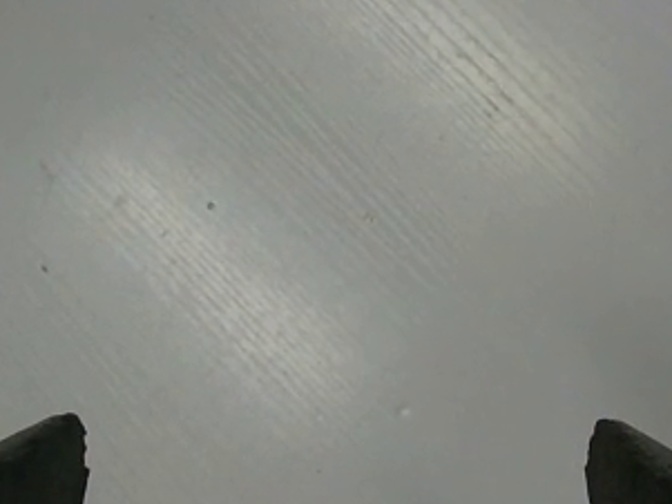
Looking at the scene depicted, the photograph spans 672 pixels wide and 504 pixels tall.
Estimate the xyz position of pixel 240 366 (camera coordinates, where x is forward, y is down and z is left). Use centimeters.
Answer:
(33.7, 4.5, 3.7)

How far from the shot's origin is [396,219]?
0.320m

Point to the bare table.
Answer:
(369, 134)

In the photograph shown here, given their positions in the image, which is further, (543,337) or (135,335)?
(135,335)

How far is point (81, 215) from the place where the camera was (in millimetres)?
362

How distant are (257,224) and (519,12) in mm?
121

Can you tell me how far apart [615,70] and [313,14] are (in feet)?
0.364

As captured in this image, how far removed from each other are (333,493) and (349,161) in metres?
0.124

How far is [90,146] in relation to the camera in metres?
0.361

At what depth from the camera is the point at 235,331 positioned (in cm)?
33.9

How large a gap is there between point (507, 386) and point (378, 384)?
47mm

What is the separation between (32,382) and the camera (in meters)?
0.367

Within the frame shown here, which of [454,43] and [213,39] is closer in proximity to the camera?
[454,43]

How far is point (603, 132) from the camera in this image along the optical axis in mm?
299

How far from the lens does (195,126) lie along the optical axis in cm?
34.7

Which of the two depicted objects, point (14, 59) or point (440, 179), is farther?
point (14, 59)

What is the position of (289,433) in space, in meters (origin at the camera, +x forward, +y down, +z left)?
(0.330, 0.069, 0.018)

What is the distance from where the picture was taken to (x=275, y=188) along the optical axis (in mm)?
336
